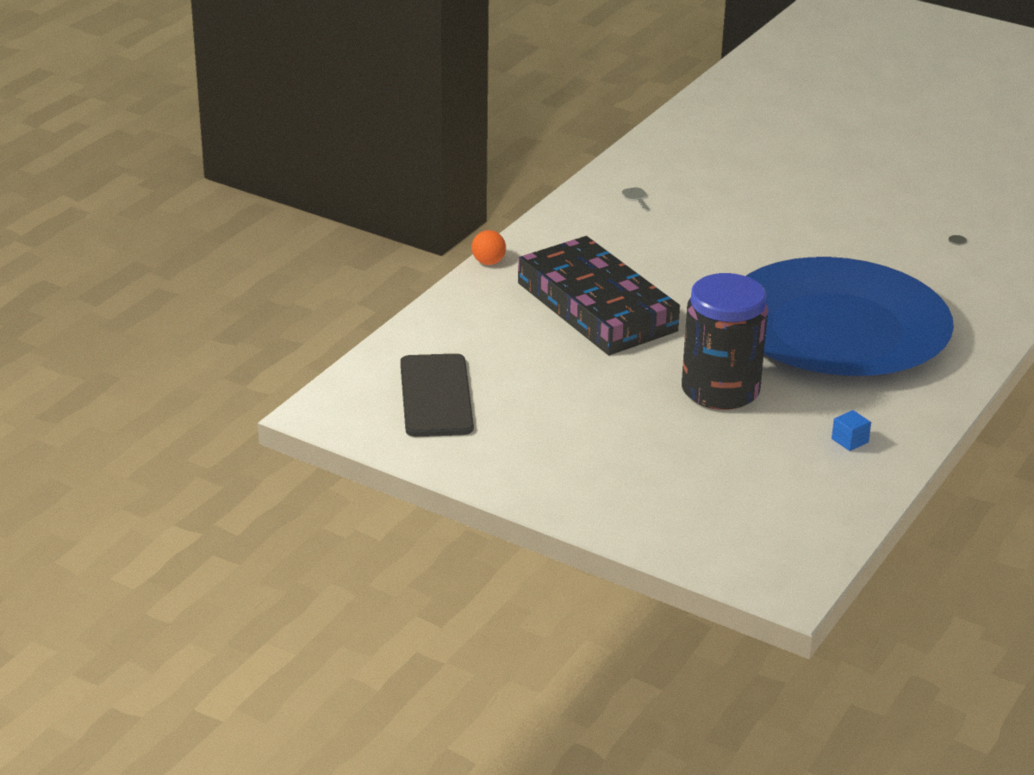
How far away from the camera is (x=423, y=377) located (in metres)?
2.199

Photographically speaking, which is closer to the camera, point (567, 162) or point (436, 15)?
point (436, 15)

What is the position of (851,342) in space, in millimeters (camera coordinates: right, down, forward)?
(364, -49, 2278)

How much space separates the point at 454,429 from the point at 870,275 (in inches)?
21.90

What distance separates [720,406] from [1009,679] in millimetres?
814

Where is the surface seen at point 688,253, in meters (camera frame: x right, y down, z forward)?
(0.199, -0.156, 2.440)

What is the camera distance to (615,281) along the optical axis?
2.315 meters

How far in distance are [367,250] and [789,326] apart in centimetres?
147.1

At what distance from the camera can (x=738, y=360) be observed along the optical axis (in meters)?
2.133

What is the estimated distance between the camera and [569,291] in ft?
7.531

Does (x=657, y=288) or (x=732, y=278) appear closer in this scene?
(x=732, y=278)

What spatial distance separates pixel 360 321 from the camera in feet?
11.338

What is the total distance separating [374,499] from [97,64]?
5.239 ft

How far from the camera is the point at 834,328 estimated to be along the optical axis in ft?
7.549

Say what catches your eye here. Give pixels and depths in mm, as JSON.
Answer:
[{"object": "phone", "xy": [436, 395], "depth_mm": 2171}, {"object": "plate", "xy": [850, 316], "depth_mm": 2322}]

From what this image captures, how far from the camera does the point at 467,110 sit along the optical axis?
3551 mm

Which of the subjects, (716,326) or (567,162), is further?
(567,162)

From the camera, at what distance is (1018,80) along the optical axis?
2.845 metres
